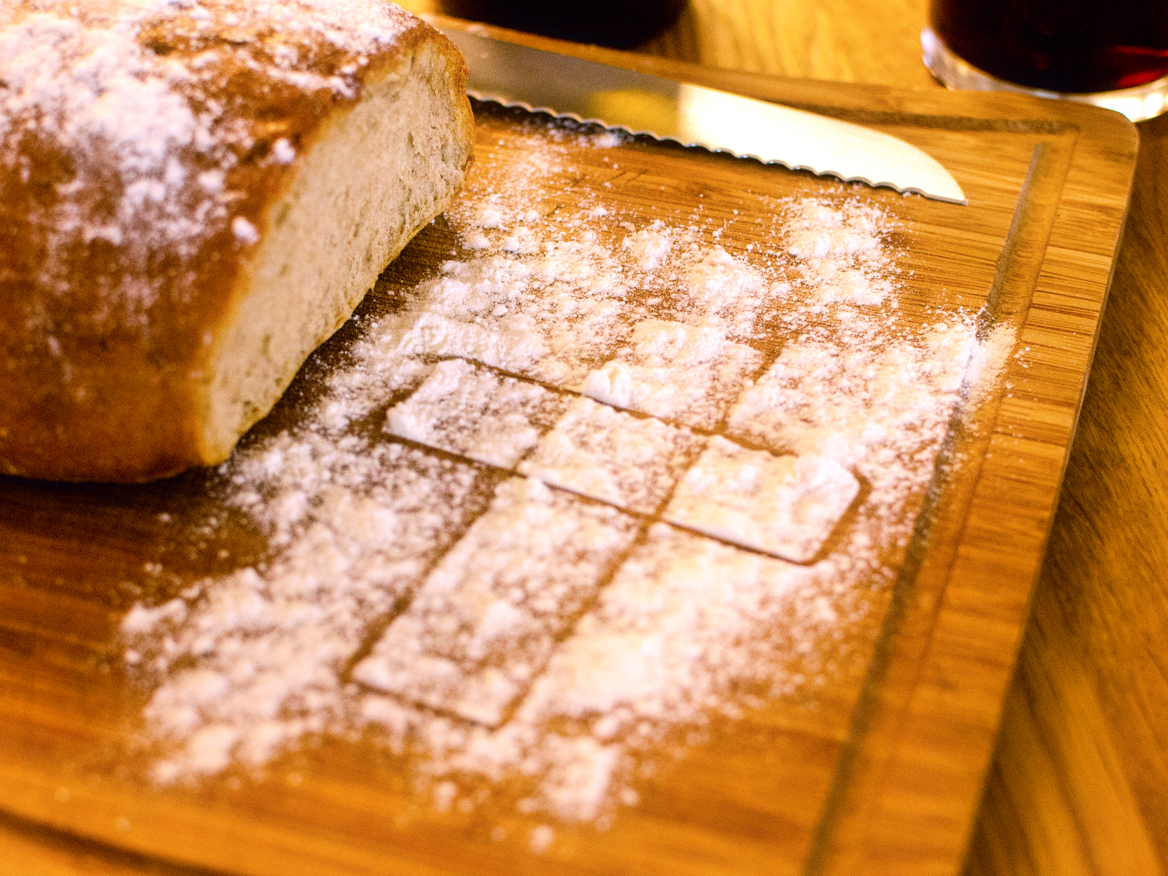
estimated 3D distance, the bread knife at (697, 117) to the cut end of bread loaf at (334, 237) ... 130 millimeters
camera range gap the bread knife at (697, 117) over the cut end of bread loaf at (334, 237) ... 82 millimeters
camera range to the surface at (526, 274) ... 518 millimeters
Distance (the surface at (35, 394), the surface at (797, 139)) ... 220 millimeters
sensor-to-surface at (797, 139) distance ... 552 millimeters
